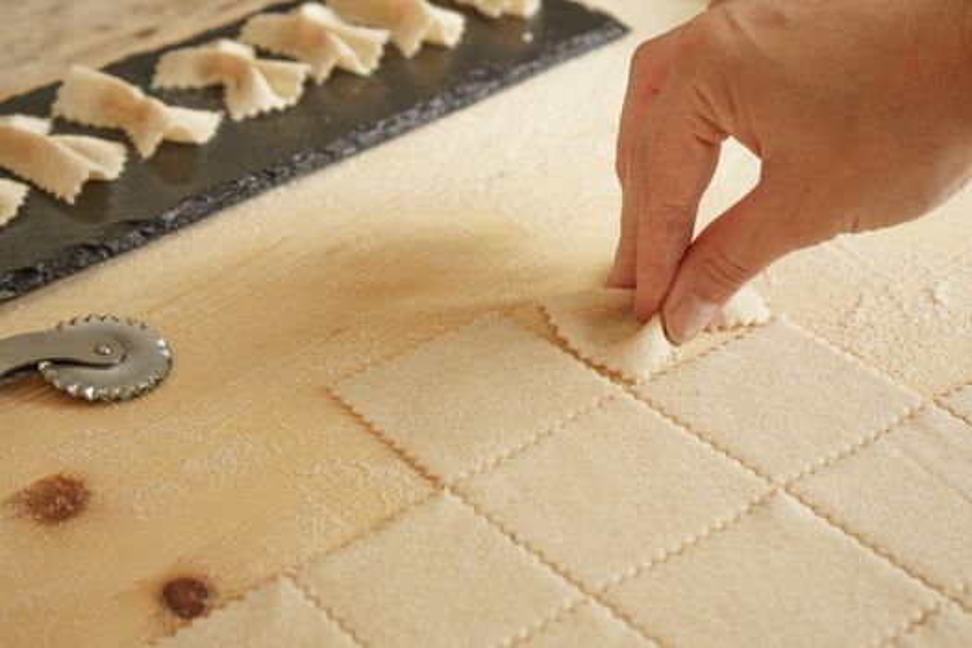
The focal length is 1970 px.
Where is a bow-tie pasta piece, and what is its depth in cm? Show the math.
Pixel: (130, 112)
Edges: (58, 89), (211, 136)
Apparent size = √((211 - 58)² + (136 - 89)²) = 160 px
Real size ≈ 5.4 cm
Distance from the camera = focal length · real size / apparent size = 1970 · 5.4 / 160 = 66.5 cm
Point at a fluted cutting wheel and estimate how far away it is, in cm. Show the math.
Pixel: (119, 374)
Edges: (43, 374), (169, 350)
Apparent size = √((169 - 43)² + (374 - 350)²) = 128 px
Real size ≈ 3.7 cm
Distance from the camera = focal length · real size / apparent size = 1970 · 3.7 / 128 = 56.9 cm
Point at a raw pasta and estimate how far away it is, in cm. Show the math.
Pixel: (630, 336)
Edges: (558, 332), (769, 317)
Apparent size = √((769 - 558)² + (332 - 317)²) = 212 px
Real size ≈ 6.2 cm
Distance from the camera = focal length · real size / apparent size = 1970 · 6.2 / 212 = 57.6 cm
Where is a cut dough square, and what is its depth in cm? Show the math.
Pixel: (613, 489)
Edges: (473, 500), (758, 478)
Apparent size = √((758 - 473)² + (500 - 478)²) = 286 px
Real size ≈ 7.7 cm
Distance from the camera = focal length · real size / apparent size = 1970 · 7.7 / 286 = 53.0 cm
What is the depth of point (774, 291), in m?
0.601
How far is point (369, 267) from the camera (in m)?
0.610
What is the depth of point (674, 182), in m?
0.550
